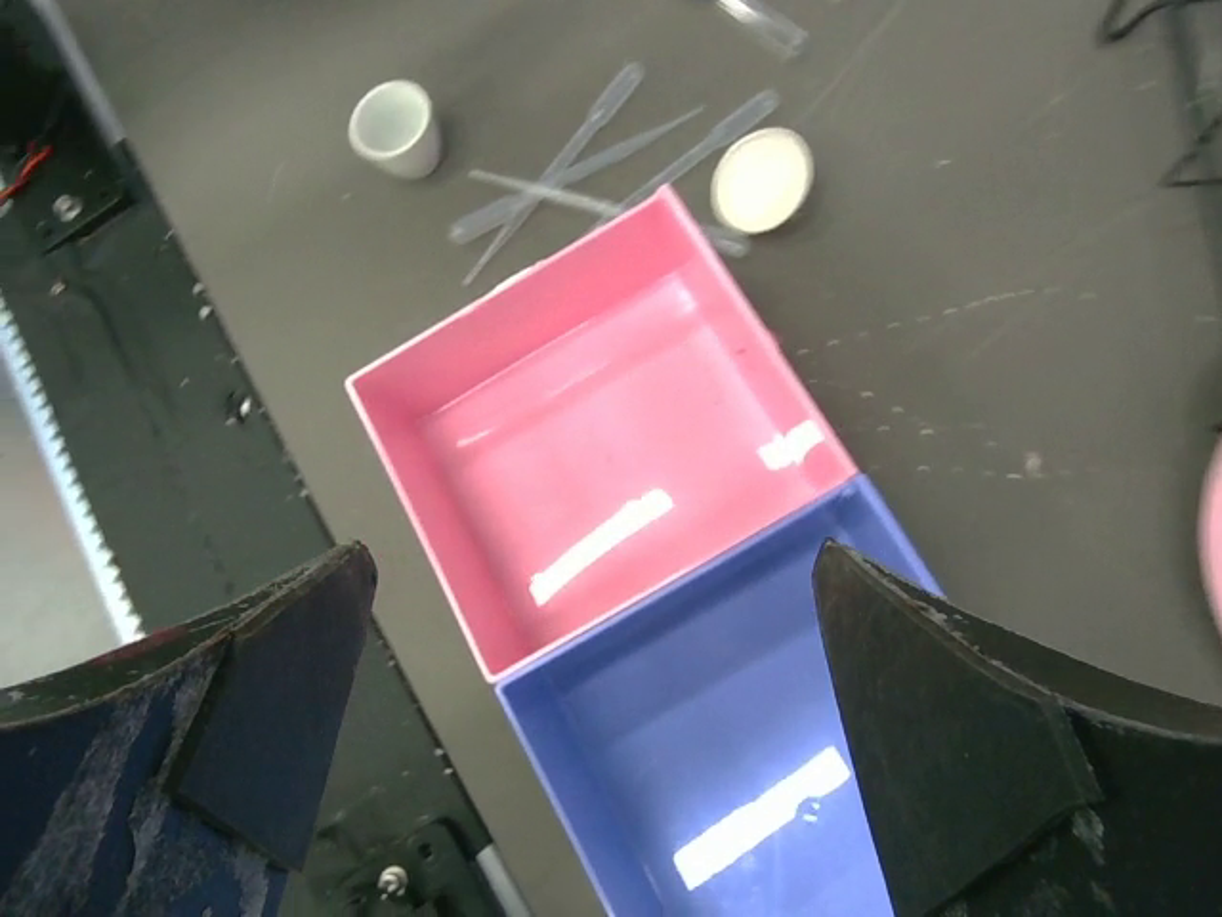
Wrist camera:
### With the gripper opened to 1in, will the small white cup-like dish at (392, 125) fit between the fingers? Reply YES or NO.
NO.

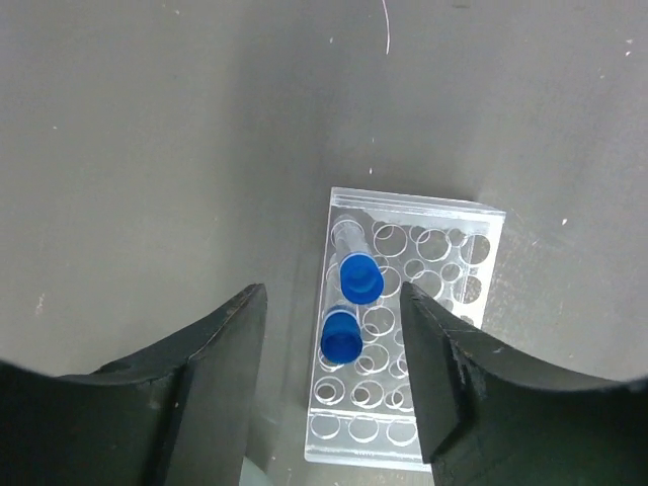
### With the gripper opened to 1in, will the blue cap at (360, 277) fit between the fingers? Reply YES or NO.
YES.

